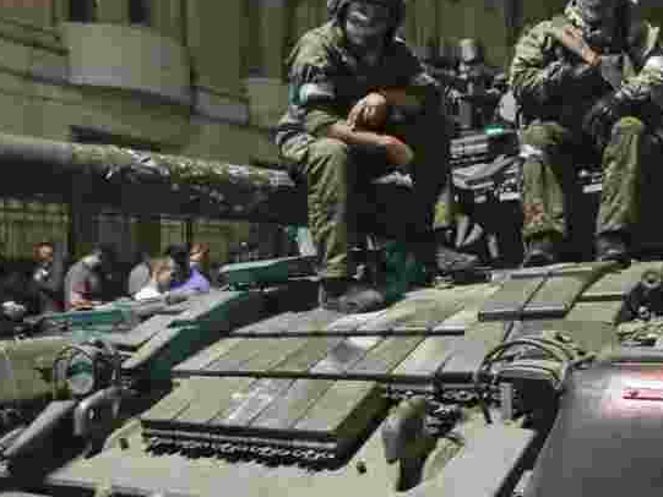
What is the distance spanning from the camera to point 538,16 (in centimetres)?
2489

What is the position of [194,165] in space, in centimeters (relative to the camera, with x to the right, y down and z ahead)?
(-61, -37, 430)

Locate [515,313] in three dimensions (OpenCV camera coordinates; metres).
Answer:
(0.61, 0.22, 3.16)

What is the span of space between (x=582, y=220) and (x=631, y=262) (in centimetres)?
91

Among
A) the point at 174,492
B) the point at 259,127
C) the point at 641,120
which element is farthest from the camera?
the point at 259,127

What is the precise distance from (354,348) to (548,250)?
1324 mm

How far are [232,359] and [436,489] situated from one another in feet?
4.76

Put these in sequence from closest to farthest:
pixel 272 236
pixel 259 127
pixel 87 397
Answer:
pixel 87 397 < pixel 272 236 < pixel 259 127

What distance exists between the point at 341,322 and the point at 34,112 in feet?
32.3

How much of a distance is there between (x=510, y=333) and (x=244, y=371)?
3.30 ft

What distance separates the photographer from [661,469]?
202 cm

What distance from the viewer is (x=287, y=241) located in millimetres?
11698

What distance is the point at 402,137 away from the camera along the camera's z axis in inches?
174

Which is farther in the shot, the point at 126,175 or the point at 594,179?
the point at 594,179

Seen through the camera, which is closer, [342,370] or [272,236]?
[342,370]

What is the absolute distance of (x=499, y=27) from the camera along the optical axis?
2288 cm

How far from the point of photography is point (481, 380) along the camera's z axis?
9.08 ft

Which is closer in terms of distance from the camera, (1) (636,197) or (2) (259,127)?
(1) (636,197)

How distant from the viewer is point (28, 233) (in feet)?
38.2

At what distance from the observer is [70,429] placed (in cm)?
352

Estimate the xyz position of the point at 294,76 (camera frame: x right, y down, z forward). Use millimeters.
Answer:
(-169, -792, 4399)

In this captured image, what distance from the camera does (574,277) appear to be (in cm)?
342

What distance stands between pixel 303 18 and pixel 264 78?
189 cm
